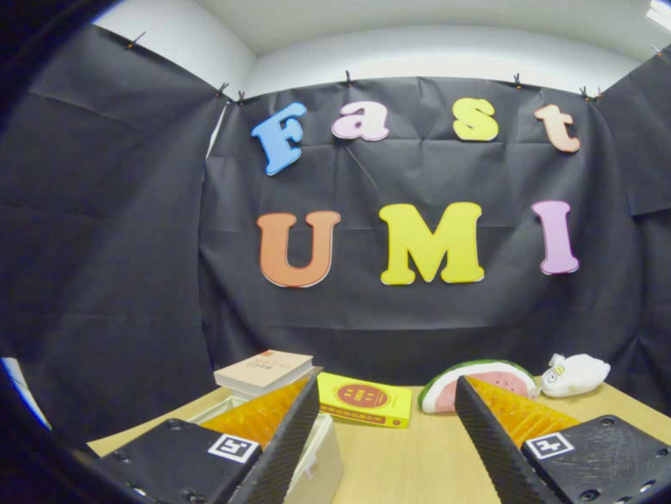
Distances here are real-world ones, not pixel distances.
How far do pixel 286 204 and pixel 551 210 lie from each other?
3.280ft

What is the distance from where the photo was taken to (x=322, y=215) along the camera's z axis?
1.015 meters

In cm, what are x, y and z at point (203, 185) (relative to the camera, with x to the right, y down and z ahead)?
(-59.4, -32.4, 110.3)

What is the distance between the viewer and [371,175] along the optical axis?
3.222ft

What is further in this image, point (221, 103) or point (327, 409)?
point (221, 103)

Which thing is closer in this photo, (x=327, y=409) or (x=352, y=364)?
(x=327, y=409)

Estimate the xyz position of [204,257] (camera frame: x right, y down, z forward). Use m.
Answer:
(-0.551, 0.023, 1.076)

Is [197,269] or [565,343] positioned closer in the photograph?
[565,343]

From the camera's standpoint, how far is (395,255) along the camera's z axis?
92.6 centimetres

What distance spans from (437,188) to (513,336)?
659mm

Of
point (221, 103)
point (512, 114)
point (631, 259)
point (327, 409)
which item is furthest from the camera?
point (221, 103)

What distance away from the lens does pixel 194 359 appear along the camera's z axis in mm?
994

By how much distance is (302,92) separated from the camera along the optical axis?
43.71 inches

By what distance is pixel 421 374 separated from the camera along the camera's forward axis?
839 mm

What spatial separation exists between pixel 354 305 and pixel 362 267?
0.152 m

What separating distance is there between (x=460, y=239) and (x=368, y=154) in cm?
49.3

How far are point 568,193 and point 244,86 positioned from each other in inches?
70.82

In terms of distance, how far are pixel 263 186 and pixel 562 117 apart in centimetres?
134.5

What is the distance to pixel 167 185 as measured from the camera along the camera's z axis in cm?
93.9

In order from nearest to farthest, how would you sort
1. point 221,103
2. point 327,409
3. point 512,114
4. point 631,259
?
1. point 327,409
2. point 631,259
3. point 512,114
4. point 221,103

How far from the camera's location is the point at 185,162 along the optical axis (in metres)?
1.002

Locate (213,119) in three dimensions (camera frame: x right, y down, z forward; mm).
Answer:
(-617, -696, 1087)

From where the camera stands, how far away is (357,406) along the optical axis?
53.9 cm
